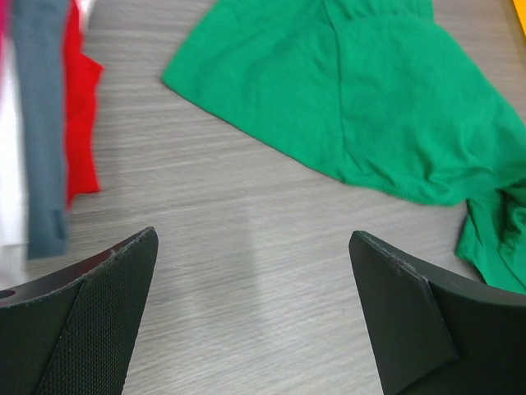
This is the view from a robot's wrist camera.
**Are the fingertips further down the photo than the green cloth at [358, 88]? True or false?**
True

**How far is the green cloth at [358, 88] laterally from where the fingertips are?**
9.9 cm to the right

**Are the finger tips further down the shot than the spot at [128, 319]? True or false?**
False

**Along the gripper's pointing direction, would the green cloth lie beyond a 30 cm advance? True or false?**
False

